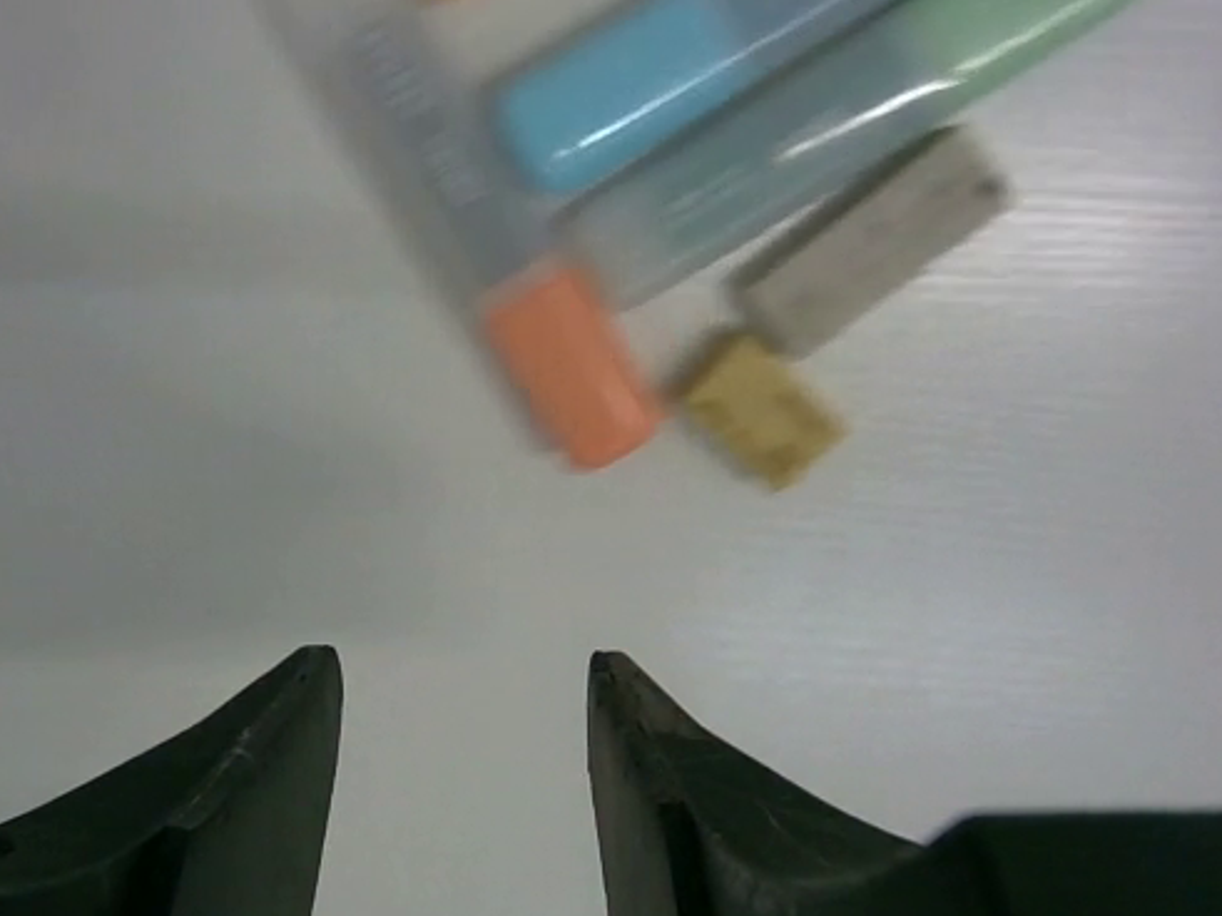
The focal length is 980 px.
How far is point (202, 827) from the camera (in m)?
0.082
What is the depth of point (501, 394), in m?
0.221
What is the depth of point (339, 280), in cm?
21.1
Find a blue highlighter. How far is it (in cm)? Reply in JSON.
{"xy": [586, 110], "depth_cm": 18.4}
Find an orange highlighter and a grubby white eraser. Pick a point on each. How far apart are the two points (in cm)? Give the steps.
Orange highlighter: pixel (543, 312), depth ≈ 20.0 cm
Grubby white eraser: pixel (929, 200), depth ≈ 19.6 cm
Difference across the image ≈ 8.1 cm
Depth difference = 20.0 - 19.6 = 0.4 cm
Total distance = sqrt(difference across the image^2 + depth difference^2) = sqrt(8.1^2 + 0.4^2) = 8.1 cm
